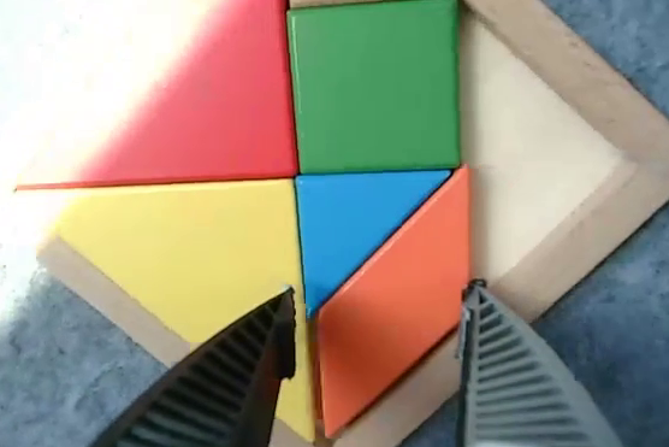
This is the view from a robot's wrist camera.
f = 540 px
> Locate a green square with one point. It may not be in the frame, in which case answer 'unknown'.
<376, 84>
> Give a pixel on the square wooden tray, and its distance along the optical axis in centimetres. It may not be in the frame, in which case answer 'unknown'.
<614, 106>, 11.5 centimeters
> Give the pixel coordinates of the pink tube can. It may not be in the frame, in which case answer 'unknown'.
unknown
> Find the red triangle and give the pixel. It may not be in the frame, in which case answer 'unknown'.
<218, 106>
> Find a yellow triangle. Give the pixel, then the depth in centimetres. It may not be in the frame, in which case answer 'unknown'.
<194, 263>, 13.3 centimeters
